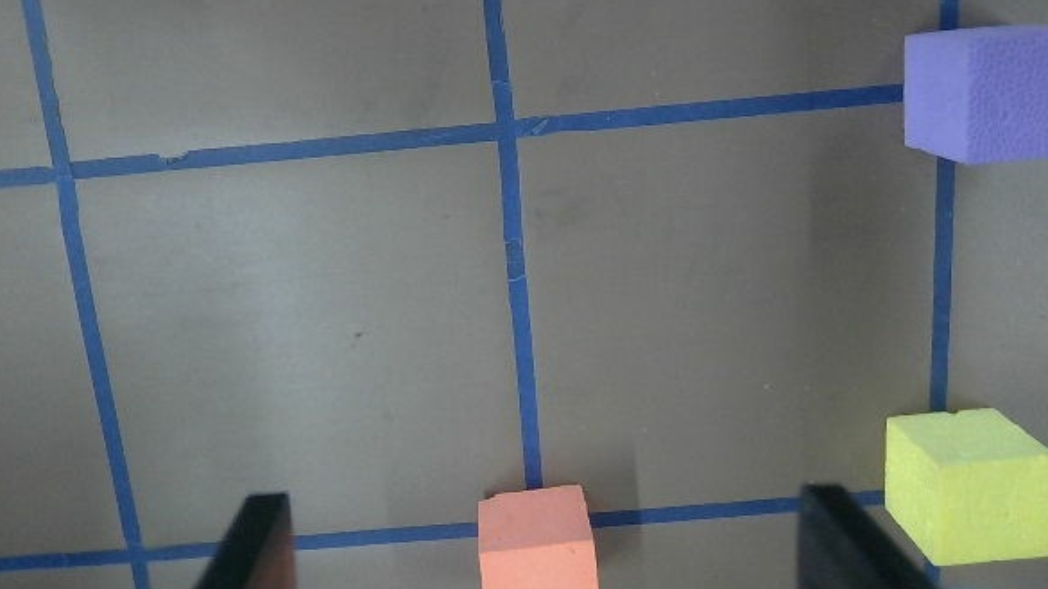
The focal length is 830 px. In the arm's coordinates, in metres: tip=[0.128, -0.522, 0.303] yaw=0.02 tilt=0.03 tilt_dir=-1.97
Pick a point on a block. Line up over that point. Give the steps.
Block: at (966, 475)
Spot straight below the gripper: (509, 233)
Gap right in the picture ≈ 0.232 m
Gap up in the picture ≈ -0.122 m
Picture right, in the arm's axes = (cos(yaw), sin(yaw)) = (cos(0.02), sin(0.02)) = (1.000, 0.020)
Picture up, in the arm's axes = (-sin(yaw), cos(yaw)) = (-0.020, 1.000)
Move = gap right × picture right + gap up × picture up = 0.232 × (1.000, 0.020) + (-0.122) × (-0.020, 1.000) = (0.234, -0.117) m
New position = tip + move = (0.128, -0.522) + (0.234, -0.117) = (0.362, -0.639) m
Length of the move = √(0.234² + (-0.117)²) = 0.262 m
Lined up to begin with (within 0.02 m)? 0.262 ≥ 0.02, so no
